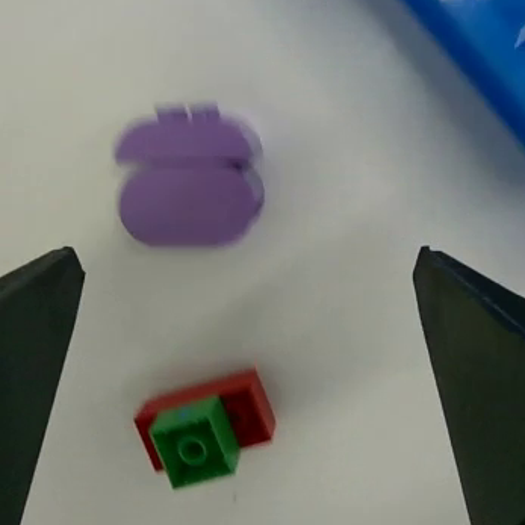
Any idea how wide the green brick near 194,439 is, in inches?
1.4in.
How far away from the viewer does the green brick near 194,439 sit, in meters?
0.271m.
